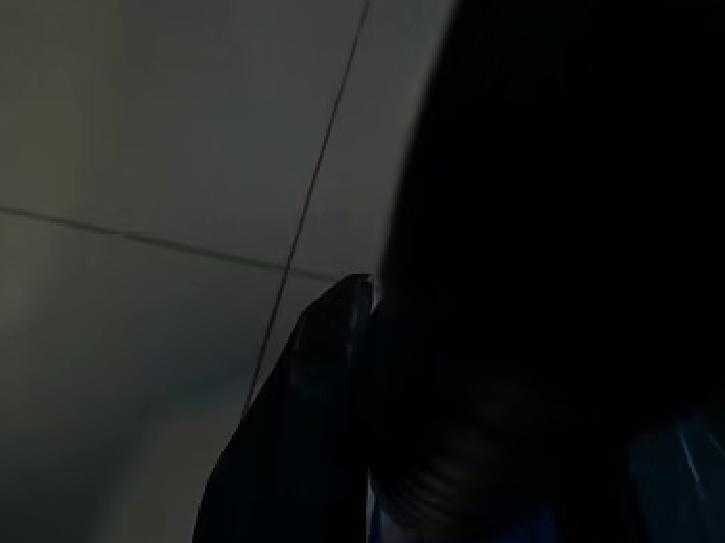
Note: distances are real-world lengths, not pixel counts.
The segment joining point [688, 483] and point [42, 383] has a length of 82.3 centimeters.
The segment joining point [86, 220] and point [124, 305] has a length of 10.1 centimeters.
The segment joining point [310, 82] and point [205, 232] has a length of 20.1 centimeters.
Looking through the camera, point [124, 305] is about 83.0 centimeters away.
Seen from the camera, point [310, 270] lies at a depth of 83.2 centimeters.
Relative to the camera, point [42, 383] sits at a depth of 81.9 centimeters.
